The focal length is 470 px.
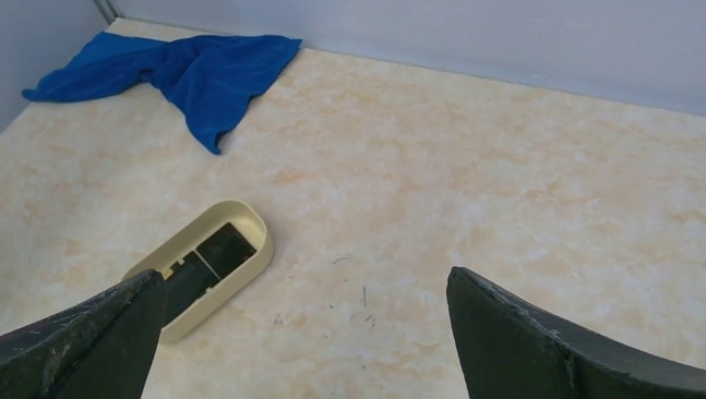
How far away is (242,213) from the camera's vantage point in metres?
0.591

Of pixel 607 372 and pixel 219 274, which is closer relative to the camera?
pixel 607 372

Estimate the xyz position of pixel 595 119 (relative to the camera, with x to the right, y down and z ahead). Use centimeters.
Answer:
(30.7, -10.2, 62.4)

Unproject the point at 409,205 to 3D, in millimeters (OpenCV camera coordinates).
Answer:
(68, 8, 587)

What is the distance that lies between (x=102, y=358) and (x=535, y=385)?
0.294ft

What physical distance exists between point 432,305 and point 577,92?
36.5cm

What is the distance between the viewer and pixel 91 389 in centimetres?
9.2

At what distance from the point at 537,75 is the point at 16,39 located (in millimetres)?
890

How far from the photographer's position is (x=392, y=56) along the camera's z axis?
748 mm

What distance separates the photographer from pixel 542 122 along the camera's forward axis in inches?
24.92

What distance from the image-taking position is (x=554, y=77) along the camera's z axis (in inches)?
26.04

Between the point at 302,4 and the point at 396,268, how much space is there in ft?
1.505

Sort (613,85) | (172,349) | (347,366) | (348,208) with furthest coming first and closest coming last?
(613,85), (348,208), (172,349), (347,366)

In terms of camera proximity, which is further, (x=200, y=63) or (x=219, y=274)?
(x=200, y=63)

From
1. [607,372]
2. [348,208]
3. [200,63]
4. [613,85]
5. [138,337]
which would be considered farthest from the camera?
[200,63]

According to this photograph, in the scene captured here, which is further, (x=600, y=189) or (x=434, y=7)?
(x=434, y=7)

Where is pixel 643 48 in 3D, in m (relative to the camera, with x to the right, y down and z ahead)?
(0.343, -0.179, 0.586)

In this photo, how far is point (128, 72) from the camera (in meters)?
0.798

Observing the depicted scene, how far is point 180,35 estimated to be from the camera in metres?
0.889

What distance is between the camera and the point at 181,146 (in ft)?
2.318

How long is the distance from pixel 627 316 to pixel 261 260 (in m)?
0.385

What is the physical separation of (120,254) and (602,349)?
0.632 m

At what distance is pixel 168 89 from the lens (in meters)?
0.762
